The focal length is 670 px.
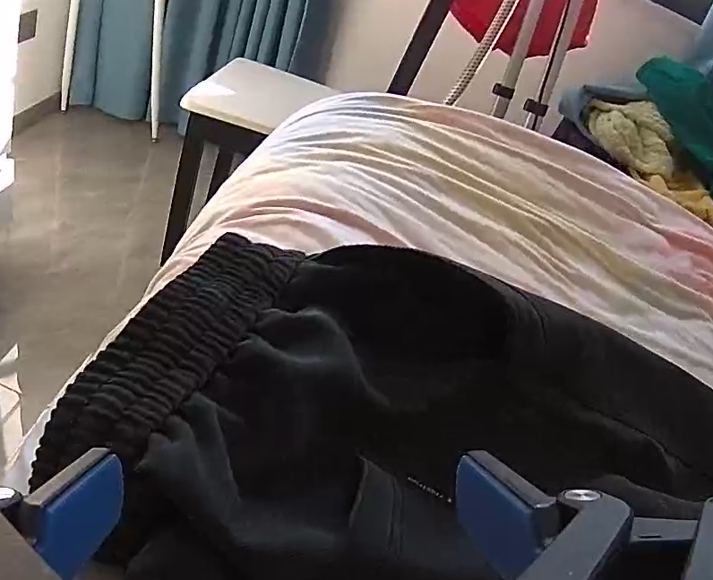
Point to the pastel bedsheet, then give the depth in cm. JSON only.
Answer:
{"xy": [554, 215], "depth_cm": 79.7}

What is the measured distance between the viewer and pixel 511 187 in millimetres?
809

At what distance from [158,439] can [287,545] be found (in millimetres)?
81

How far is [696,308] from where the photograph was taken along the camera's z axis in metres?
0.777

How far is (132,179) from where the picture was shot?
5.905 ft

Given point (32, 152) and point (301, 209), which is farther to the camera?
point (32, 152)

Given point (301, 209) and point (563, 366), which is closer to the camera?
point (563, 366)

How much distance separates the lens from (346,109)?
2.955ft

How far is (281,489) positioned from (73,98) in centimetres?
206.9

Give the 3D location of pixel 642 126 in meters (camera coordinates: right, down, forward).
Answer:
(0.791, -0.444, 1.683)

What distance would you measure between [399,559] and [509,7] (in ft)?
4.267

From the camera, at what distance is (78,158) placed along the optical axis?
1.816 metres

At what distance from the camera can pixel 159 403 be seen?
1.075 ft

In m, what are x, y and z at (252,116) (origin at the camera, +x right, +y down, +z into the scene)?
(-0.222, -0.375, 1.407)

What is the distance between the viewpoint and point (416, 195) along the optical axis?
725 millimetres

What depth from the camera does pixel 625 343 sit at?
1.737 ft

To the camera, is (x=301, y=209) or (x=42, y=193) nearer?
(x=301, y=209)

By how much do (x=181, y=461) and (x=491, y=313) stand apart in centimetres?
23.7
